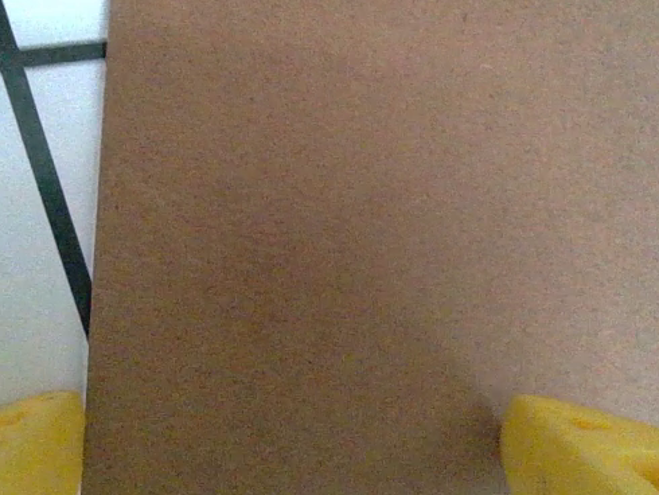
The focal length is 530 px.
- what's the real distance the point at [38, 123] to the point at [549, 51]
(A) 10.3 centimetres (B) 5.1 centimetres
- A
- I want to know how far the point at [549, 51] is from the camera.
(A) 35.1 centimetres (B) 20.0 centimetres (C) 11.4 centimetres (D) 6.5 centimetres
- C
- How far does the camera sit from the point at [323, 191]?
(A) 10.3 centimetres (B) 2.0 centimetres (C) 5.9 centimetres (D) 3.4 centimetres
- A
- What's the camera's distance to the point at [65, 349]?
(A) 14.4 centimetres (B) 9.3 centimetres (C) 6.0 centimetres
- B
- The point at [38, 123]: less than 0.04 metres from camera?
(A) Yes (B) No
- B
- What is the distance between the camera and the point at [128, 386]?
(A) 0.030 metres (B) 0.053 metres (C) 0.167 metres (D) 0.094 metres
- D
